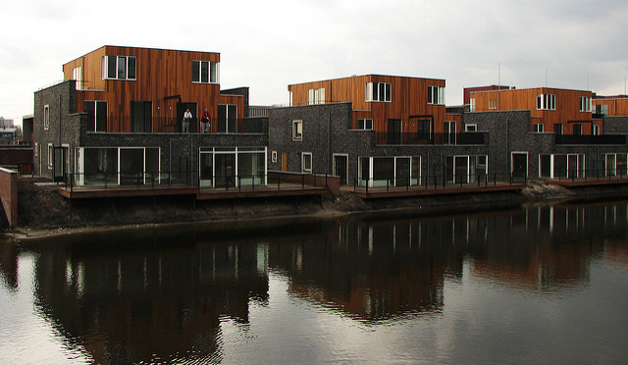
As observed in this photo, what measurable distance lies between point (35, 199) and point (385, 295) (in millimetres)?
16823

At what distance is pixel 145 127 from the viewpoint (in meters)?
32.0

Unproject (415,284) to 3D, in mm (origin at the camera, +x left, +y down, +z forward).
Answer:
(-2889, 2889, 18266)

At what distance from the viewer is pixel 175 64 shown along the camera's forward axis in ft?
108

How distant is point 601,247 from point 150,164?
64.9 feet

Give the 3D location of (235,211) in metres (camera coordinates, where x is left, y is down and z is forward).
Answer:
(3.67, 1.36, 30.22)

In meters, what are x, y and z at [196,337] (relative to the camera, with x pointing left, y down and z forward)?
(2.49, 3.28, 13.63)

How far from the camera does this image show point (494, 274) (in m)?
19.8

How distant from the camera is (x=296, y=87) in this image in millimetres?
47844

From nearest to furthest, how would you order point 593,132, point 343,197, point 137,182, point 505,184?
point 137,182 < point 343,197 < point 505,184 < point 593,132

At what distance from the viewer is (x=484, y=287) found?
17984 mm

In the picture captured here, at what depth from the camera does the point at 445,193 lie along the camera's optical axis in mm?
36469

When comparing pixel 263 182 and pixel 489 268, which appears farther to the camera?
pixel 263 182

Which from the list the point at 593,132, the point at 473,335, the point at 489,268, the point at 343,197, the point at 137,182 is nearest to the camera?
the point at 473,335

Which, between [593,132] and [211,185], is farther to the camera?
[593,132]

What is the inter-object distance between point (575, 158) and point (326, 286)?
34218mm

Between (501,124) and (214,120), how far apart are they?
73.6 ft

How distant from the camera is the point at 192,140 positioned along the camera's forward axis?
31.3m

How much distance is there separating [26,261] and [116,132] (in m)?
9.94

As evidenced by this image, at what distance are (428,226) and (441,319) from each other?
47.1 feet

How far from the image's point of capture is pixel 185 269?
20.1 meters

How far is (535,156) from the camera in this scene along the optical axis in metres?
45.3

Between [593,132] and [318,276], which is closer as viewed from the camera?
[318,276]
